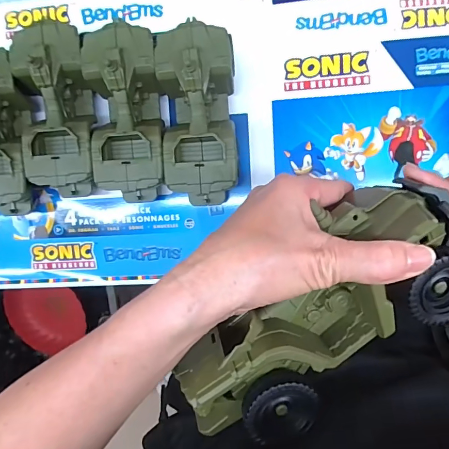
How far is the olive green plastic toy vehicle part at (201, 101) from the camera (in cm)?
43.5
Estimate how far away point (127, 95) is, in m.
0.41
